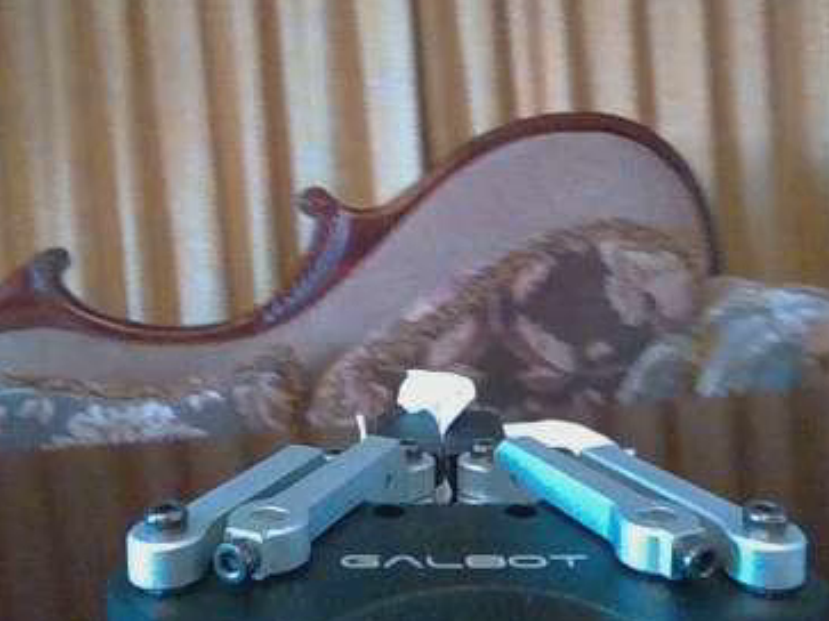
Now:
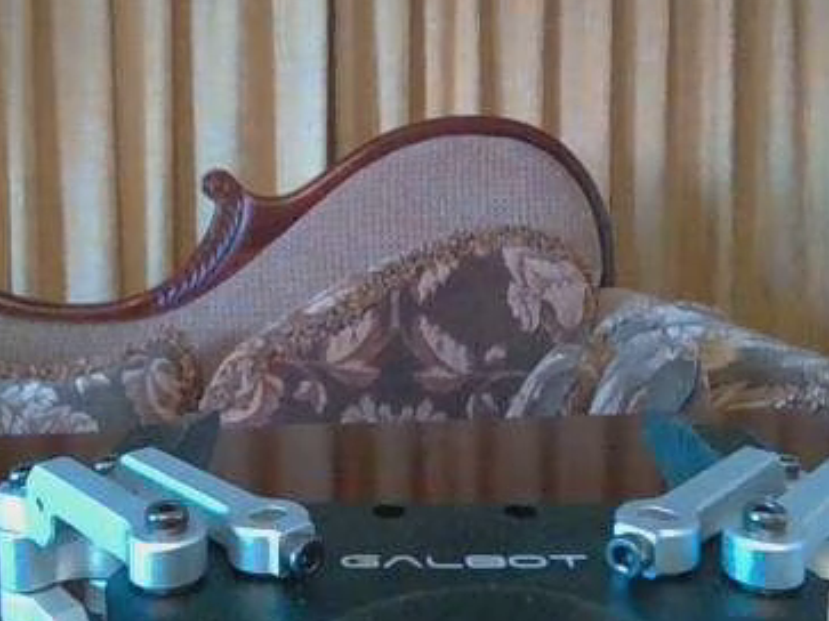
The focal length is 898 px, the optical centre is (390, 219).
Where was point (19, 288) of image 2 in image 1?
[136, 314]
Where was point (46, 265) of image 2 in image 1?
[160, 291]
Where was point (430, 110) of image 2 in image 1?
[521, 111]
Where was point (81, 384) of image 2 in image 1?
[195, 402]
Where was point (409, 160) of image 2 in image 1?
[502, 162]
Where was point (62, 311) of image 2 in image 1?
[177, 334]
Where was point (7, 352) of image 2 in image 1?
[127, 375]
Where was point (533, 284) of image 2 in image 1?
[634, 277]
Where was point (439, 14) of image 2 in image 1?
[524, 14]
